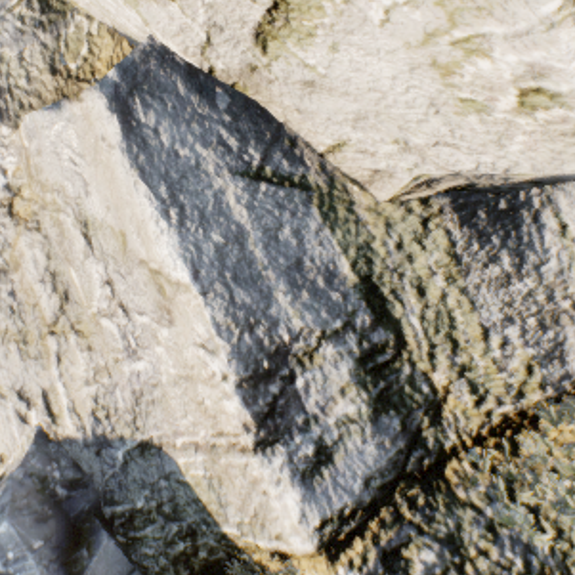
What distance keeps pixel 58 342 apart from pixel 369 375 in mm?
4173

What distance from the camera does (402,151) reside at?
17.6 feet

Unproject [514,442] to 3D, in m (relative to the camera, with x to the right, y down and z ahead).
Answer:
(2.03, 1.33, 6.48)

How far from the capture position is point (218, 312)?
21.0 feet

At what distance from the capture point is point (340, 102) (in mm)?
5366

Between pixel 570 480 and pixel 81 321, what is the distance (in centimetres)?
549

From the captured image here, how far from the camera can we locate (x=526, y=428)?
253 inches

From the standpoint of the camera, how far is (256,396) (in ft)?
21.3

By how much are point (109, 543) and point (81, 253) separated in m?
3.43

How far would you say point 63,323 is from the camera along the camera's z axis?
8052 millimetres

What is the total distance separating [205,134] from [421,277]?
259 cm

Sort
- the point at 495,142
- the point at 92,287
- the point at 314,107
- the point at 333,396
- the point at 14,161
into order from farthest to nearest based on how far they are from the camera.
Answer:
1. the point at 14,161
2. the point at 92,287
3. the point at 333,396
4. the point at 314,107
5. the point at 495,142

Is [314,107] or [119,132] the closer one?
[314,107]

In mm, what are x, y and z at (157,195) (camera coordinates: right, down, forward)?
(-1386, -974, 6304)

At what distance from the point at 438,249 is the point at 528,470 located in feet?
6.85

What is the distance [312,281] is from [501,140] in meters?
2.54

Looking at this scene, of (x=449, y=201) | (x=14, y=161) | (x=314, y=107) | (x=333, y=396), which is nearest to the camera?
(x=314, y=107)

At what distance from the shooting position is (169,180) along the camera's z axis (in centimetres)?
630

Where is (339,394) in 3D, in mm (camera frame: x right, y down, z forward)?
(449, 976, 6480)

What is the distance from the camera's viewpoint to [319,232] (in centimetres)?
636

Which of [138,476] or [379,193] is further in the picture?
[138,476]

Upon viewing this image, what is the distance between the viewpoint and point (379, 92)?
493 centimetres

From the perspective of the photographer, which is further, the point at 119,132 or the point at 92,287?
the point at 92,287
